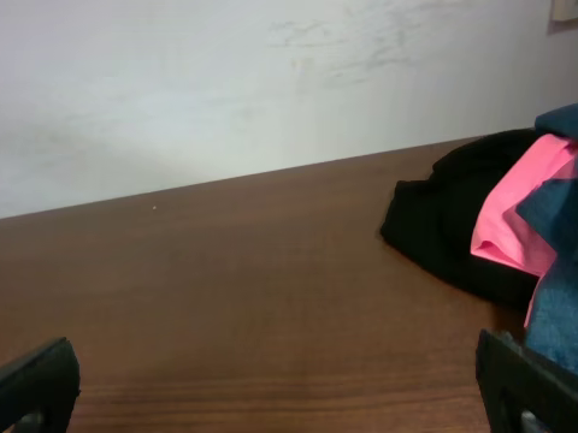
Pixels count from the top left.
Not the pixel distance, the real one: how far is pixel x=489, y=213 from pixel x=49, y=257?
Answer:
52.4 cm
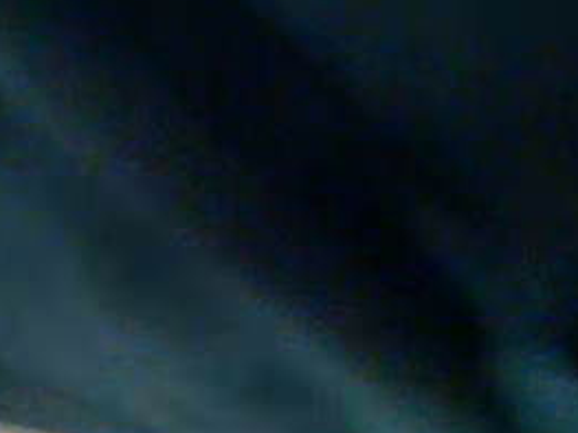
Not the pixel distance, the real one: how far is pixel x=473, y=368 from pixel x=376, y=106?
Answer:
4.7 cm
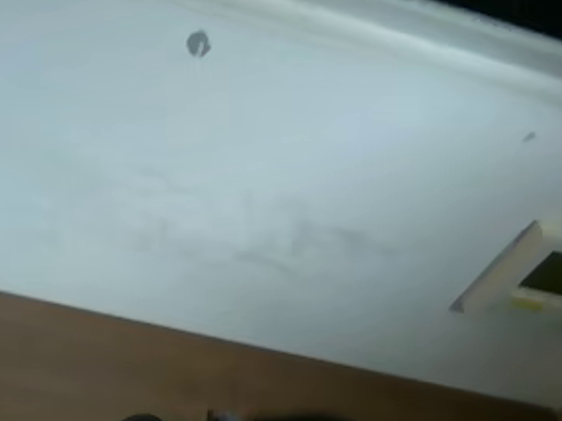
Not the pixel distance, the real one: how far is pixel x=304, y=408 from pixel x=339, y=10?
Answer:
41.5 cm
